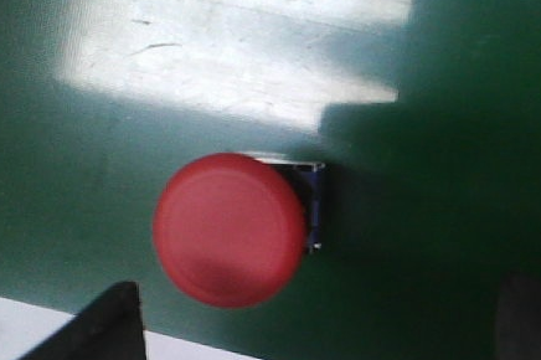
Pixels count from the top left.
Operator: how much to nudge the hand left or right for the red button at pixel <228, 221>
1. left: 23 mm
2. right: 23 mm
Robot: 1.
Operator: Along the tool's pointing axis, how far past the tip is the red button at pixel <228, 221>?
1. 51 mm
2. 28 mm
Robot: 2.
